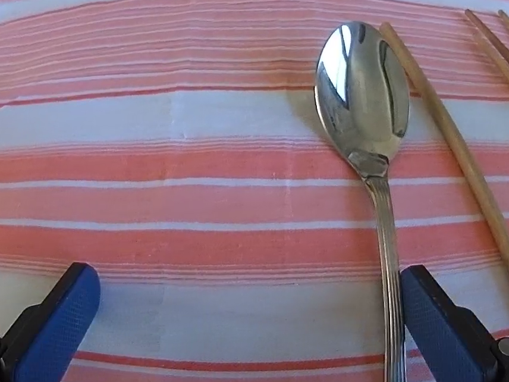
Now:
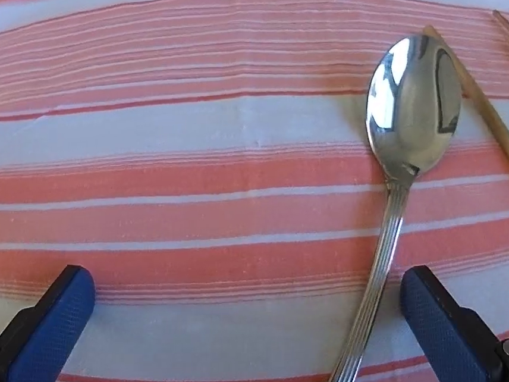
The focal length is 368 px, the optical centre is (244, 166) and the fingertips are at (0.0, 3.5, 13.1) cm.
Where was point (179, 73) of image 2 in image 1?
[127, 68]
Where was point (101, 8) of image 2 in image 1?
[70, 7]
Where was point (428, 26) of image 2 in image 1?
[385, 23]
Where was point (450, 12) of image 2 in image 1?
[416, 10]
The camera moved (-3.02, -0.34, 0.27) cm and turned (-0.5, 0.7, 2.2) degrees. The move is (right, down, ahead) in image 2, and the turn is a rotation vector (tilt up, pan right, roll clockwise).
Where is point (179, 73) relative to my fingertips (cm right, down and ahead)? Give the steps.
In image 1: (127, 68)
Lens distortion: too large to triangulate
Depth ≈ 15.7 cm
Right of the camera ≈ -2.9 cm
Down from the camera ≈ -4.1 cm
From the fingertips = (right, down, depth) - fingertips = (-2.9, -4.1, 15.7) - (0.0, 3.5, 13.1) = (-2.9, -7.6, 2.6) cm
Would the fingertips close on that exact spot? no
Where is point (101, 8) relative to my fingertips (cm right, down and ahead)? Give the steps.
In image 1: (70, 7)
Lens distortion: too large to triangulate
Depth ≈ 18.8 cm
Right of the camera ≈ -8.3 cm
Down from the camera ≈ -9.2 cm
From the fingertips = (right, down, depth) - fingertips = (-8.3, -9.2, 18.8) - (0.0, 3.5, 13.1) = (-8.3, -12.7, 5.7) cm
Would the fingertips close on that exact spot? no
